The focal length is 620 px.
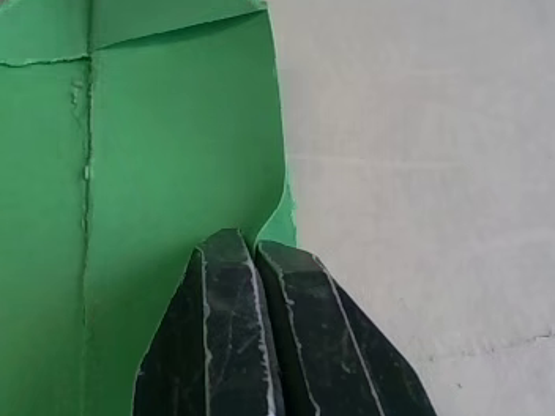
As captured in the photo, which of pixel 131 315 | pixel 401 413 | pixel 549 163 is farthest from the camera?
pixel 549 163

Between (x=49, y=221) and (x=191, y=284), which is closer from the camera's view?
(x=191, y=284)

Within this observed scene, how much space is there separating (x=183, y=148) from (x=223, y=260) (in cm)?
3.9

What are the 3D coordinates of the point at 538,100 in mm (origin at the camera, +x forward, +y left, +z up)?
(135, -55, 23)

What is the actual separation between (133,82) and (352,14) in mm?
52

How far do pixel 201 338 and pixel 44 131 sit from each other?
0.069 m

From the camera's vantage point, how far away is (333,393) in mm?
63

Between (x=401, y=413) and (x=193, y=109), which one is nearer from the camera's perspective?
(x=401, y=413)

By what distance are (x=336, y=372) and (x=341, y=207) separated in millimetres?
55

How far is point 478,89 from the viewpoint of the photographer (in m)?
0.135

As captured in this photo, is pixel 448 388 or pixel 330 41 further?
pixel 330 41

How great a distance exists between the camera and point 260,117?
0.120 meters

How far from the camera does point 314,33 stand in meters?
0.136

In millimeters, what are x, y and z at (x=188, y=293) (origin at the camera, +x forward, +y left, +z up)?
(75, 11, -10)

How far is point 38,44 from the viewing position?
125mm

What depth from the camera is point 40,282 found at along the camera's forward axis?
0.339 ft

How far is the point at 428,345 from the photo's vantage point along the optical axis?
0.108 m

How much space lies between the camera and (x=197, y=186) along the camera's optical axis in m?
0.113

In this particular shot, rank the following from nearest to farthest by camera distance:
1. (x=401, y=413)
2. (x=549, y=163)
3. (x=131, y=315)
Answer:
(x=401, y=413), (x=131, y=315), (x=549, y=163)

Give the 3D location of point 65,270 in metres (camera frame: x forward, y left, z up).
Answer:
(0.105, 0.037, -0.011)

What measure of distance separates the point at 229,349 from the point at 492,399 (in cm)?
5.8

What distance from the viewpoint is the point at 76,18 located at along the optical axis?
0.127 meters
